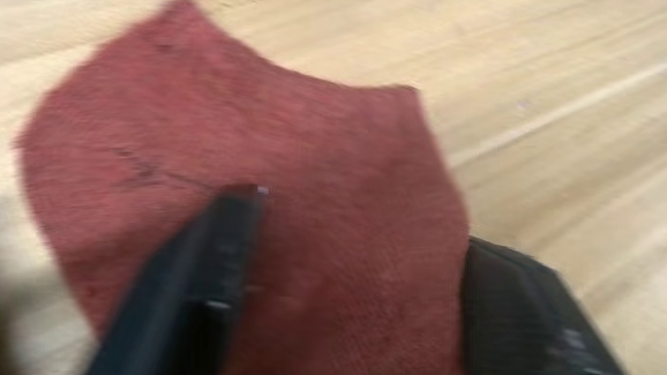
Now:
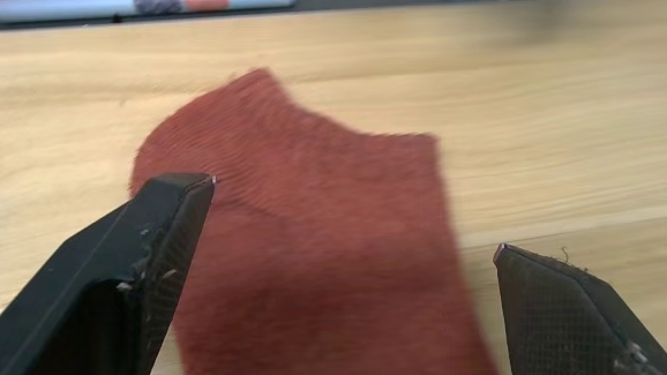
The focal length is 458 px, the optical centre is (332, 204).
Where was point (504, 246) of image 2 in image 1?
on the gripper
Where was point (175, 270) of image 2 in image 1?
on the gripper
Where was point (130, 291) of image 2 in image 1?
on the gripper
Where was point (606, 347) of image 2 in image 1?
on the gripper
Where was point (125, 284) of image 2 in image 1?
on the gripper
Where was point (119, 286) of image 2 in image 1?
on the gripper
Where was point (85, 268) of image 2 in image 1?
on the gripper
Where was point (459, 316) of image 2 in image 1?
moved
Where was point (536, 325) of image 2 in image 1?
on the gripper
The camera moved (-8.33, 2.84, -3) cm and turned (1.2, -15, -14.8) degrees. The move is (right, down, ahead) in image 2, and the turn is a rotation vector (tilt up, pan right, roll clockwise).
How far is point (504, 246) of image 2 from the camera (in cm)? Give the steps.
In image 1: it moves with the camera, so can't triangulate
Depth ~ 10.8 cm
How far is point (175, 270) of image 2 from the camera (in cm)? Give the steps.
In image 1: it moves with the camera, so can't triangulate
Depth ~ 7.5 cm
